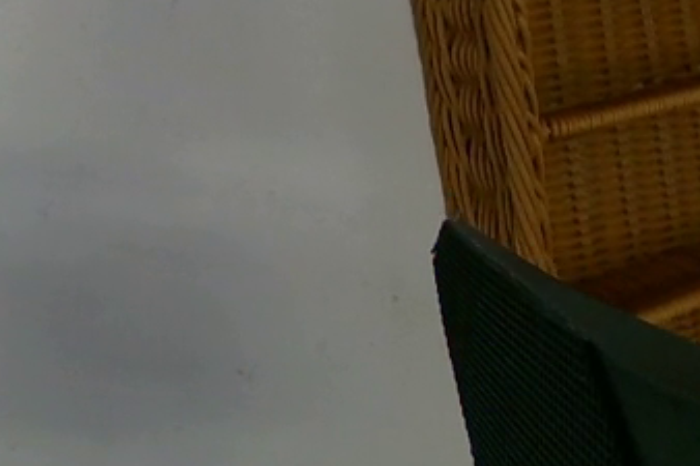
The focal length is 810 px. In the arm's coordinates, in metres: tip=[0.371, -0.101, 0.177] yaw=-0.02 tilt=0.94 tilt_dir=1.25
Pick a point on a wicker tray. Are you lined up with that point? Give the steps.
Wicker tray: at (661, 36)
Going straight down, the gripper lands at: (58, 181)
Offset right in the image ≈ 0.294 m
Offset up in the image ≈ 0.070 m
Image right, in the arm's axes = (cos(yaw), sin(yaw)) = (cos(-0.02), sin(-0.02)) = (1.000, -0.020)
Image up, in the arm's axes = (-sin(yaw), cos(yaw)) = (0.020, 1.000)
Move = offset right × image right + offset up × image up = 0.294 × (1.000, -0.020) + 0.070 × (0.020, 1.000) = (0.295, 0.064) m
New position = tip + move = (0.371, -0.101) + (0.295, 0.064) = (0.666, -0.037) m
Distance to move = √(0.295² + 0.064²) = 0.302 m
Lined up (within 0.02 m)? 0.302 ≥ 0.02, so no
